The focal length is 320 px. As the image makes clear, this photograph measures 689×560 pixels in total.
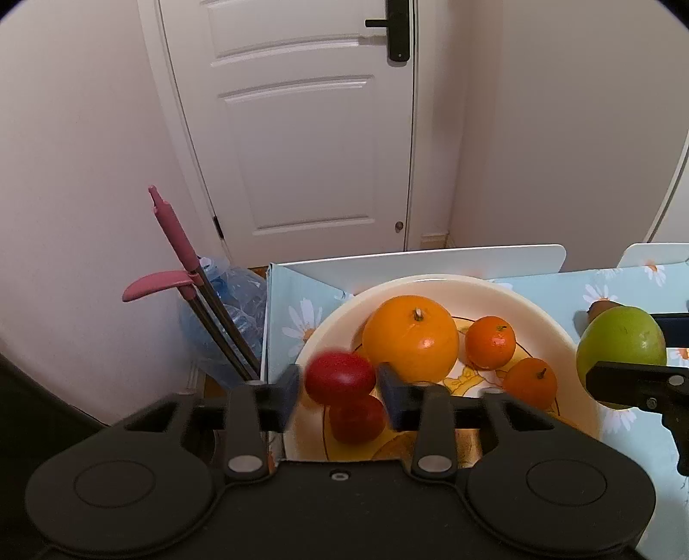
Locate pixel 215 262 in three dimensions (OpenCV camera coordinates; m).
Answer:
(-0.318, -0.094, 0.773)

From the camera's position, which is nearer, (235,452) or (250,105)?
(235,452)

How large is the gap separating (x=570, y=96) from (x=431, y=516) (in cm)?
74.0

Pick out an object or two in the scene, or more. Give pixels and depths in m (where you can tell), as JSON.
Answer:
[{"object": "white door", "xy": [310, 128], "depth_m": 0.950}, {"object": "cream bowl", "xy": [538, 309], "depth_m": 0.204}, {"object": "water jug", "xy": [229, 309]}, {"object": "blurred red fruit", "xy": [340, 377], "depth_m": 0.173}]

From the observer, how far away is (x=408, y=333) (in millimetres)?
178

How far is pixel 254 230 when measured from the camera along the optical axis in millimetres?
1247

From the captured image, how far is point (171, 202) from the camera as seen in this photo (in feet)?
3.044

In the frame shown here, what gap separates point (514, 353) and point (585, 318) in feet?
0.335

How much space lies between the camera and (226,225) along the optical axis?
1211mm

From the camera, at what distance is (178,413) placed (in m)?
0.079

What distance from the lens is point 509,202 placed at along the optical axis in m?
0.795

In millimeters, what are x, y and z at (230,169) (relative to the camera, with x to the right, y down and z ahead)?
(-391, -459, 1026)

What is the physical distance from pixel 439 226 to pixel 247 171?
0.812 m

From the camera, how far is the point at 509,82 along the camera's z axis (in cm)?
62.0

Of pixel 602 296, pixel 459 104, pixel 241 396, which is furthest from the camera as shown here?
pixel 459 104

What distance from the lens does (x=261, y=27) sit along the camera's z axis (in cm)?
67.0

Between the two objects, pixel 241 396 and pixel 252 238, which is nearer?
pixel 241 396

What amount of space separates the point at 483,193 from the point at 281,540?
43.13 inches
